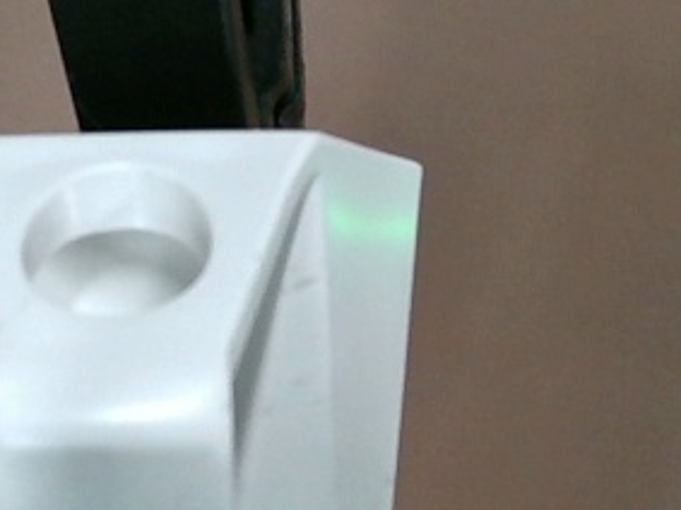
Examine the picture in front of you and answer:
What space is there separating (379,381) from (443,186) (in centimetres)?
48.0

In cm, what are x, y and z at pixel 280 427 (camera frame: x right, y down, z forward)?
(-0.8, 2.1, 11.5)

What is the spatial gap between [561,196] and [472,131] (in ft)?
0.228

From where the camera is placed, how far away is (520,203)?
0.609 meters

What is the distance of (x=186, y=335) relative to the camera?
102 mm

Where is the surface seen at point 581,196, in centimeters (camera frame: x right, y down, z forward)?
(15.1, -3.7, 61.9)

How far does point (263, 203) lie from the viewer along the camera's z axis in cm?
11.5

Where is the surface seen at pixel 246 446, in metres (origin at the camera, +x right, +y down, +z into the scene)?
(-0.011, 0.023, 0.111)

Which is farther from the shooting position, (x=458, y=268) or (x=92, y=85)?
(x=458, y=268)

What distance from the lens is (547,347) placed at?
58.7 cm

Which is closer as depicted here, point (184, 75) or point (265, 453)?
point (265, 453)

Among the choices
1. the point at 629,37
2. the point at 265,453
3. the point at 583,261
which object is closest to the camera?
the point at 265,453

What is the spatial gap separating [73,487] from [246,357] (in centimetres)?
2.4

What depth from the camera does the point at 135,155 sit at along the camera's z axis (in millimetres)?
118

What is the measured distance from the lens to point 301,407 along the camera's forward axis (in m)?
0.117

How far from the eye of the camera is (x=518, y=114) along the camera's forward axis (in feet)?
2.050

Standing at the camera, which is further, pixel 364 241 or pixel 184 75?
pixel 184 75

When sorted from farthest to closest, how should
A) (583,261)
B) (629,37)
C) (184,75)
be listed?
1. (629,37)
2. (583,261)
3. (184,75)

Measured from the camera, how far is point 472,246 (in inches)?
23.39

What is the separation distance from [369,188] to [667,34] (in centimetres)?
59.5

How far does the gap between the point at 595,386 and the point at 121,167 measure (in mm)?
512

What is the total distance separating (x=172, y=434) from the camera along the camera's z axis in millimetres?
95

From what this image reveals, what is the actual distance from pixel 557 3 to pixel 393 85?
0.436 feet
